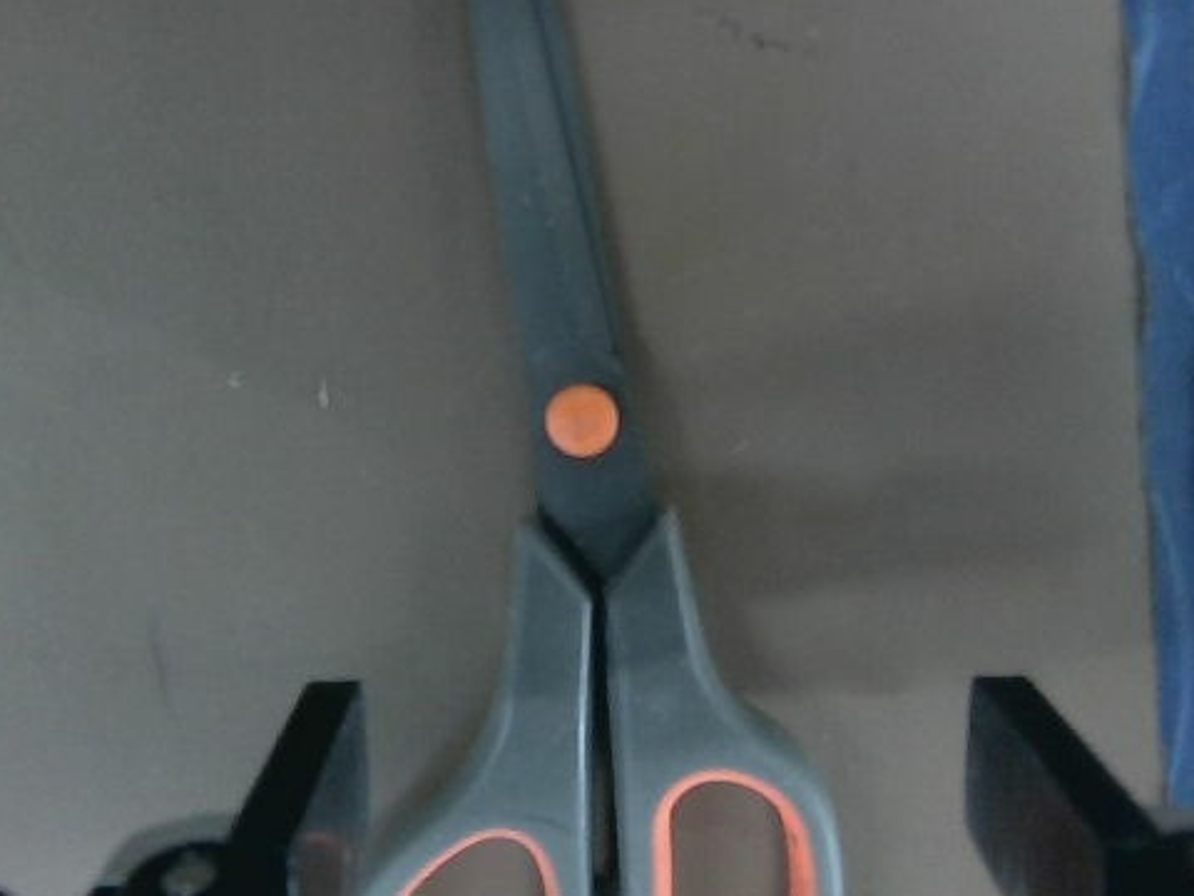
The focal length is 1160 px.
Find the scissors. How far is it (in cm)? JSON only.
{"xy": [605, 653], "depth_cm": 17.3}
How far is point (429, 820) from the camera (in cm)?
17.9
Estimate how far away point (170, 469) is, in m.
0.178
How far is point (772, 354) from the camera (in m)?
0.171
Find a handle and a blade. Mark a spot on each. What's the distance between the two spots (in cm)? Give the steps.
Handle: pixel (682, 732), depth ≈ 17.2 cm
Blade: pixel (595, 501), depth ≈ 17.4 cm
Offset across the image ≈ 3.6 cm
Depth offset = 17.4 - 17.2 = 0.2 cm
Total distance = sqrt(offset across the image^2 + depth offset^2) = sqrt(3.6^2 + 0.2^2) = 3.6 cm
